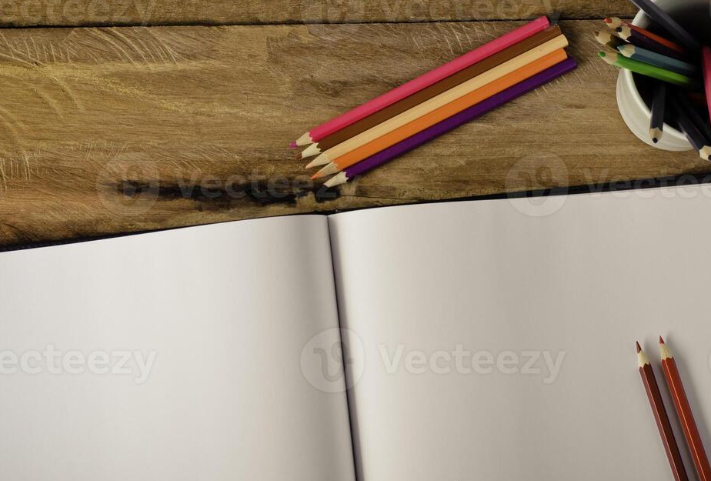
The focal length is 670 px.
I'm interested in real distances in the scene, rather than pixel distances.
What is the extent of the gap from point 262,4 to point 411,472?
425mm

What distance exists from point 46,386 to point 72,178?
0.18 metres

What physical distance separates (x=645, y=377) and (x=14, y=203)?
22.1 inches

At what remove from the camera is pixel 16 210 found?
598 mm

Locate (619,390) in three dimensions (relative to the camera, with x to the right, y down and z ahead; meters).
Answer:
(0.22, 0.13, 0.57)

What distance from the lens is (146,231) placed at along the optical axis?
0.59m

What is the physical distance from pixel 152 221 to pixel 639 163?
0.43 metres

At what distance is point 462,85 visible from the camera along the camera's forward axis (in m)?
0.57

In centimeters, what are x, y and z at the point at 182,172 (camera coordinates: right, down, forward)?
(-15, -6, 59)

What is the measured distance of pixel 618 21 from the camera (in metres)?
0.43

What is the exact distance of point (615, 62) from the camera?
1.44 feet

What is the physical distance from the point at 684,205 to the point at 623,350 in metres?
0.13

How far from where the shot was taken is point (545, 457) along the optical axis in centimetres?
56

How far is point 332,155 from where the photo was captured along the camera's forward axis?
0.57 metres

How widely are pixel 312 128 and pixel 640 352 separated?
1.10 feet

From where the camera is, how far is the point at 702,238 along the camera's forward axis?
56cm

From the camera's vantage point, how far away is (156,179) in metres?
0.59

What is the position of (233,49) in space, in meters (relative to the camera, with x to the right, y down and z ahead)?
(-0.11, -0.17, 0.59)
